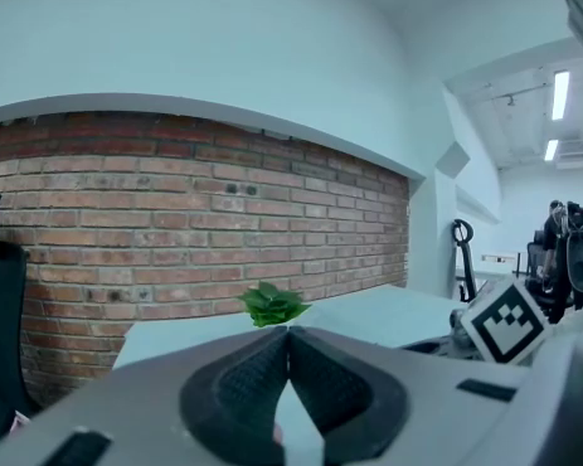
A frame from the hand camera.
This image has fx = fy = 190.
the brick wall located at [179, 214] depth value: 54.2 centimeters.
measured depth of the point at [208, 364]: 6.4 centimeters.
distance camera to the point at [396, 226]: 106.1 centimeters.
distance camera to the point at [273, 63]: 53.9 centimeters.
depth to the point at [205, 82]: 44.1 centimeters.
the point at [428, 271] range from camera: 102.2 centimeters.
